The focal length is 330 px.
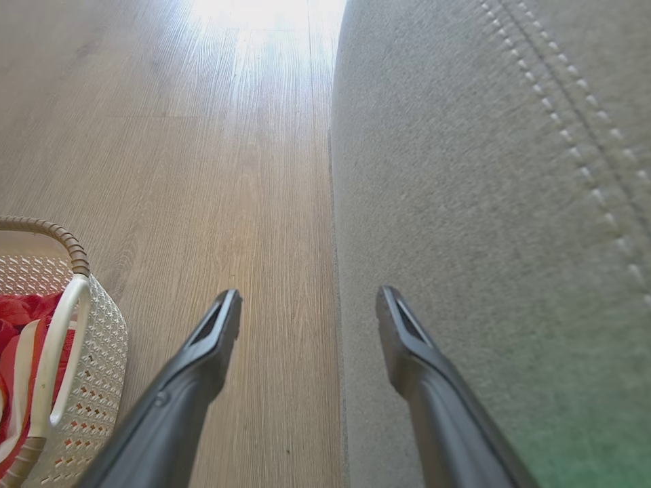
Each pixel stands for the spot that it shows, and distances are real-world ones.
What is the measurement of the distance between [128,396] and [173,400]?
34.9 centimetres

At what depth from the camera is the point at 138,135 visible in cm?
54.1

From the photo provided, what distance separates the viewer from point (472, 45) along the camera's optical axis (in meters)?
0.14

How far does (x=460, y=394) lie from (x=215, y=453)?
337 millimetres

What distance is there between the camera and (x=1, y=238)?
0.26m

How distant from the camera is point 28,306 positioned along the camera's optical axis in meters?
0.30

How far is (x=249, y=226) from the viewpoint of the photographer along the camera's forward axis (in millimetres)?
466

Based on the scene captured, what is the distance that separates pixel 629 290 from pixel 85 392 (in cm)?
32.6

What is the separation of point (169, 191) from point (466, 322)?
0.47 m

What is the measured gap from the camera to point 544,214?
9.5 centimetres

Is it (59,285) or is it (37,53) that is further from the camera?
(37,53)

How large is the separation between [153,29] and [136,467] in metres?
0.91

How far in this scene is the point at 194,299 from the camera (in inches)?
15.93

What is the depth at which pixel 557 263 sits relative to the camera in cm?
8.9

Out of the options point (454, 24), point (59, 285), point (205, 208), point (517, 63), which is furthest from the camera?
point (205, 208)

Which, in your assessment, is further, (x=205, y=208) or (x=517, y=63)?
(x=205, y=208)

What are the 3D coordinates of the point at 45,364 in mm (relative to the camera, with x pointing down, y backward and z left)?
(76, -197, 176)

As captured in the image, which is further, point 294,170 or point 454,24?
point 294,170

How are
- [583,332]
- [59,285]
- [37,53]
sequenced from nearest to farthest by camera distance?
[583,332] → [59,285] → [37,53]

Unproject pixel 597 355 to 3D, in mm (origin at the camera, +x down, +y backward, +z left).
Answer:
(25, -77, -60)

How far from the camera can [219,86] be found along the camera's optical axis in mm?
622

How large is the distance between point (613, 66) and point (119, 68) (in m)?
0.78

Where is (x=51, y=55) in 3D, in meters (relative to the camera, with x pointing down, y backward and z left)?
(-0.393, -0.644, 0.568)
